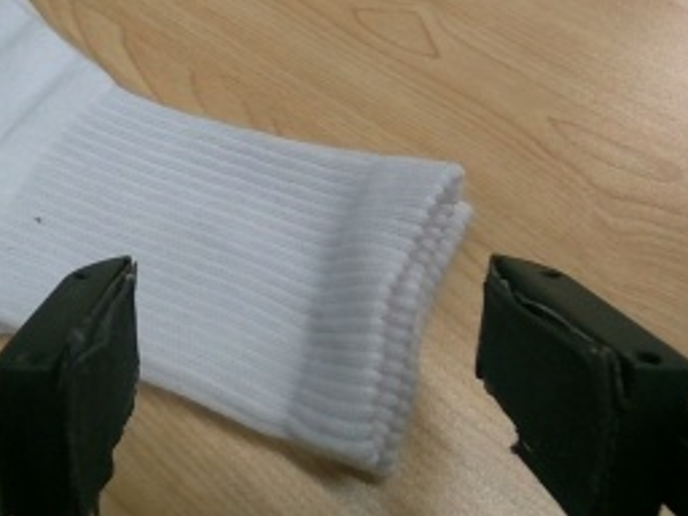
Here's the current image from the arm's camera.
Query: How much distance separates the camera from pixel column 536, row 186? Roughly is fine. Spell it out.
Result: Seventeen centimetres.
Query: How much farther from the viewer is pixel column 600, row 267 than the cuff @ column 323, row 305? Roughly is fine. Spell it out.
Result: Three centimetres.
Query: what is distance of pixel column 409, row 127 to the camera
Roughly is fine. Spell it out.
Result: Seventeen centimetres.
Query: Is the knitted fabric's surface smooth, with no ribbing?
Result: No, it's ribbed.
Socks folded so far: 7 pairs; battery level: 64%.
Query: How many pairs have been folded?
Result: 7 pairs
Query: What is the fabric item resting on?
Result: The fabric item is lying on a wood-grain surface.
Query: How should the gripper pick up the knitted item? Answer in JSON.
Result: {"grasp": "pinch the fabric between the jaws", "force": "gentle", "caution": "avoid snagging the knit"}
